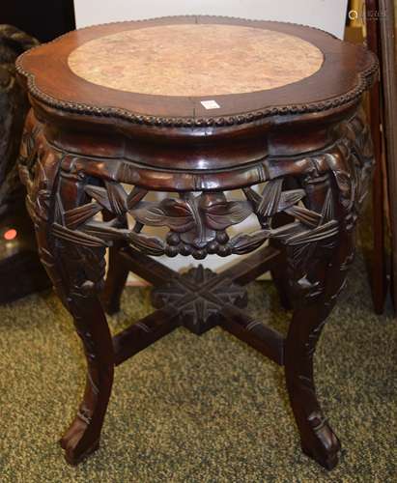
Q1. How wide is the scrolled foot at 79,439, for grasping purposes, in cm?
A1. Somewhere near 5.2 cm.

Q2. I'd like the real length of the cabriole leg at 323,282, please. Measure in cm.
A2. I'd say 40.8 cm.

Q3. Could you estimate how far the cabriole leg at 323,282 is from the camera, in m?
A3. 1.254 m from the camera.

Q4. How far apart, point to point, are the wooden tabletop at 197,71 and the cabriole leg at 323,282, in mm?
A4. The distance is about 308 mm.

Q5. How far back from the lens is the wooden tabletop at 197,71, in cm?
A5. The camera is 123.3 cm from the wooden tabletop at 197,71.

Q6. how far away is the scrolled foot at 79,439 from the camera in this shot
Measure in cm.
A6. I'd say 140.9 cm.

